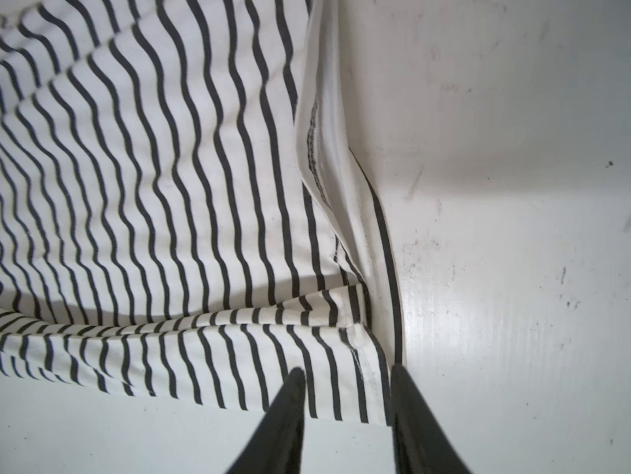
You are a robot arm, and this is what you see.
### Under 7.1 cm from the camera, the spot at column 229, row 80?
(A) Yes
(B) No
(B)

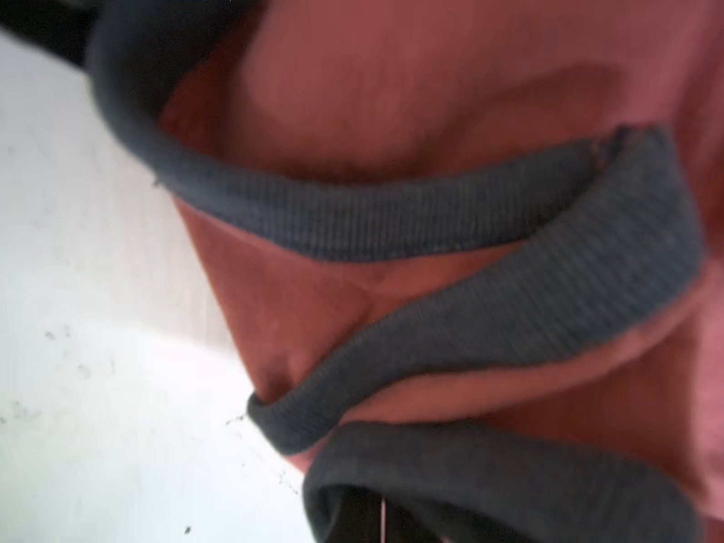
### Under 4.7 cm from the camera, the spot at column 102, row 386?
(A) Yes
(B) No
(B)

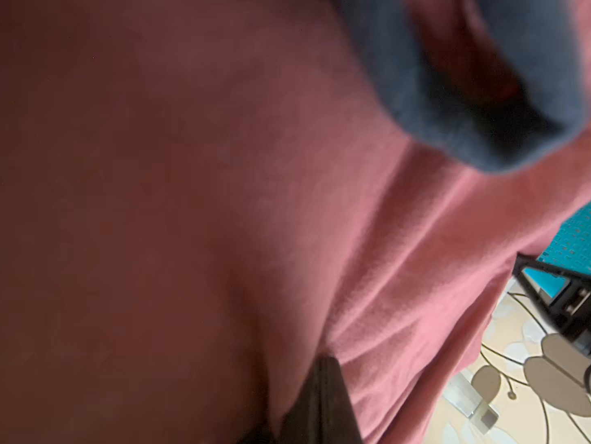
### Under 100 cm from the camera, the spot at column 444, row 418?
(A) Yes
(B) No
(A)

